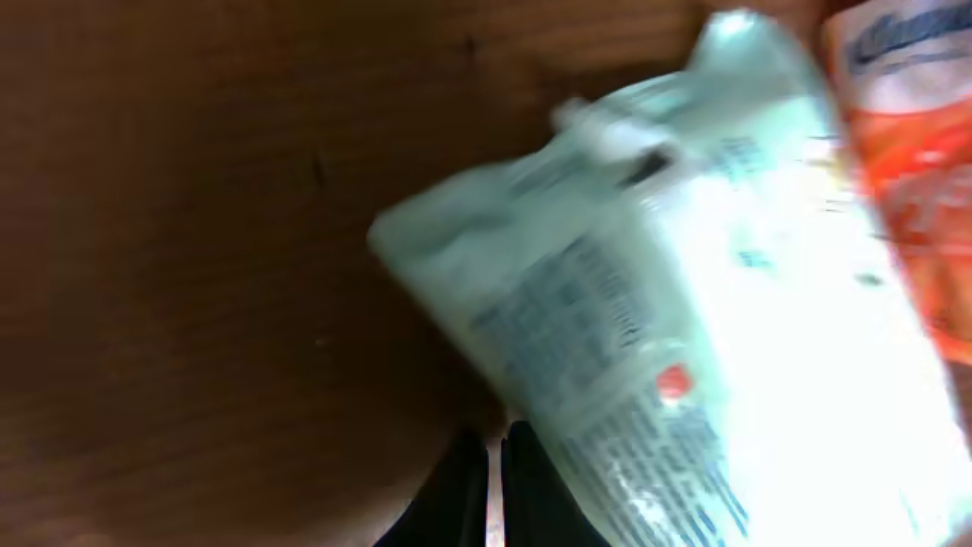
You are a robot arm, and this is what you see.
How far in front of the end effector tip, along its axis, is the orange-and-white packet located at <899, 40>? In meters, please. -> roughly 0.033 m
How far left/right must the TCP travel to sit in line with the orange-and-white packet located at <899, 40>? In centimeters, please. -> right: 7.9 cm
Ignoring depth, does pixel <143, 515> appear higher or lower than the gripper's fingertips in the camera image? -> lower
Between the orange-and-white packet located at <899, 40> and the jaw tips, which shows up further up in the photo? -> the orange-and-white packet located at <899, 40>
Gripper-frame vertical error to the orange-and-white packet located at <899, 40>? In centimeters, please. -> up: 7.1 cm
